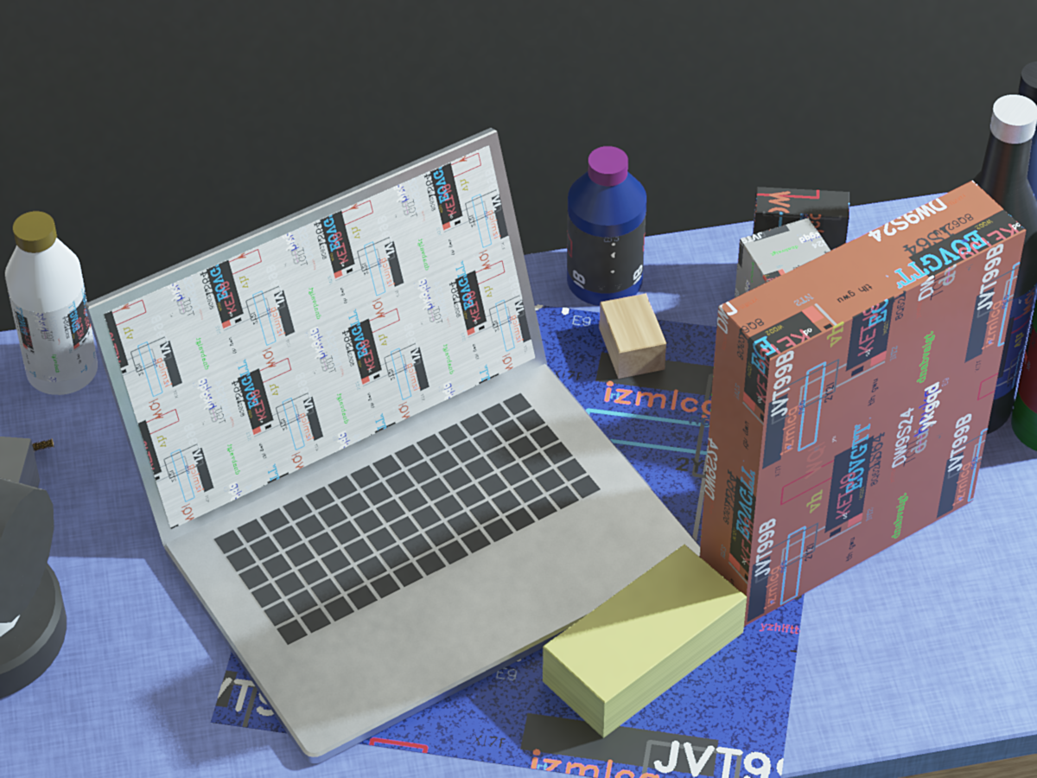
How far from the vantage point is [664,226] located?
8.575ft

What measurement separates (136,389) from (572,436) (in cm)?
33.5

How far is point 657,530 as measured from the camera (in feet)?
6.46

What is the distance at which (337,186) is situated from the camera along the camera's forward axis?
248.6 centimetres

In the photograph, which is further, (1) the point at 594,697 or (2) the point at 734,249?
(2) the point at 734,249

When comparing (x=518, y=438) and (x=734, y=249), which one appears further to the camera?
(x=734, y=249)

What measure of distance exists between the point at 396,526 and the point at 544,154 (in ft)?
2.08

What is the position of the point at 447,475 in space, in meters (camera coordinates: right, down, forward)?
(-0.053, 0.064, 2.001)

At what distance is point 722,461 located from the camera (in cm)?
183.6

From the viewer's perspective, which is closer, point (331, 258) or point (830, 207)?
point (331, 258)

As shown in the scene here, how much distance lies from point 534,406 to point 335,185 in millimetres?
515

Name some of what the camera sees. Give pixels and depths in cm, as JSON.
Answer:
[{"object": "laptop", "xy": [373, 449], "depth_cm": 201.9}]

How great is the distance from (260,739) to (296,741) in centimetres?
3.0

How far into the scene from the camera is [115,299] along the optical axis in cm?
186.5

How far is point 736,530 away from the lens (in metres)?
1.86

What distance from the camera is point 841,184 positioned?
2618mm

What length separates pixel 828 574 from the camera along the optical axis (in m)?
1.95

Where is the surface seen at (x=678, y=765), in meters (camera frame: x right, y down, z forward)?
(0.110, 0.257, 1.849)
